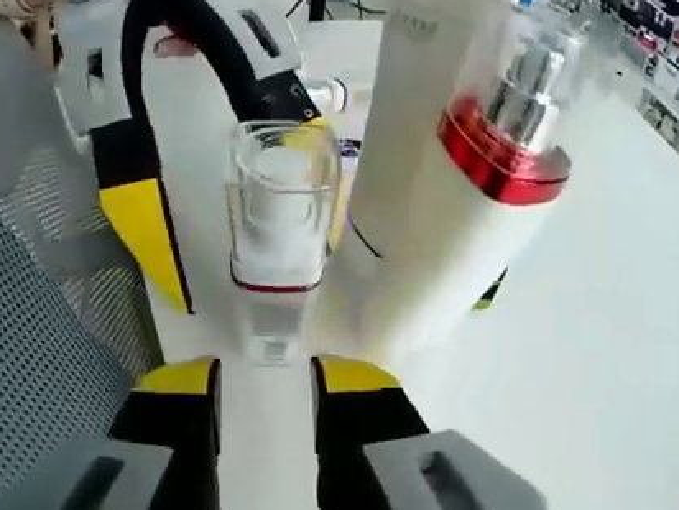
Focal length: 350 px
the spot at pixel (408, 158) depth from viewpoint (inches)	5.2
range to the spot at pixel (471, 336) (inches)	7.7
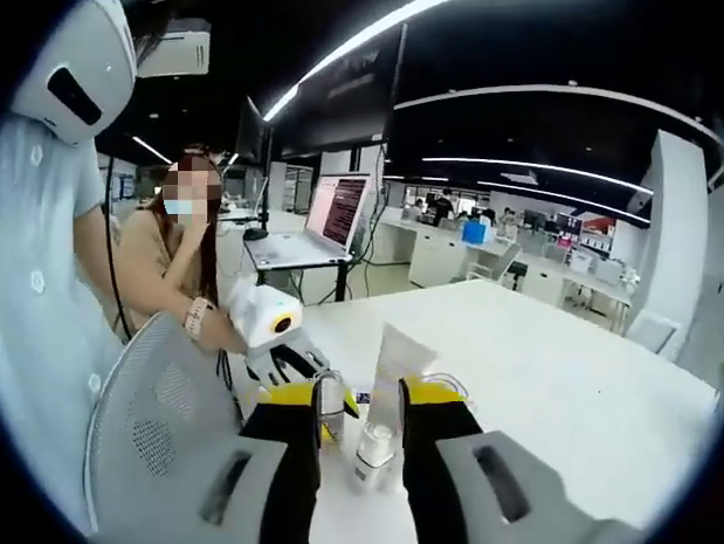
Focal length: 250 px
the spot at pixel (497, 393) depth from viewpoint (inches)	14.3
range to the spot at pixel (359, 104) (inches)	19.6
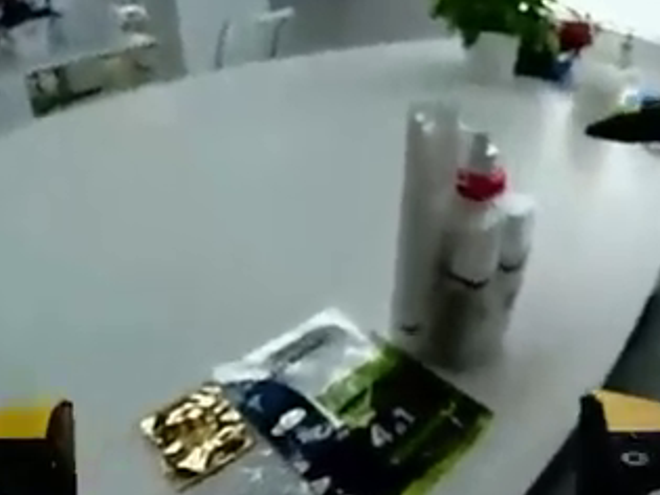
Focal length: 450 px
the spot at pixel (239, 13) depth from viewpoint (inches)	102.6
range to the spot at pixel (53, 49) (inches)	88.3
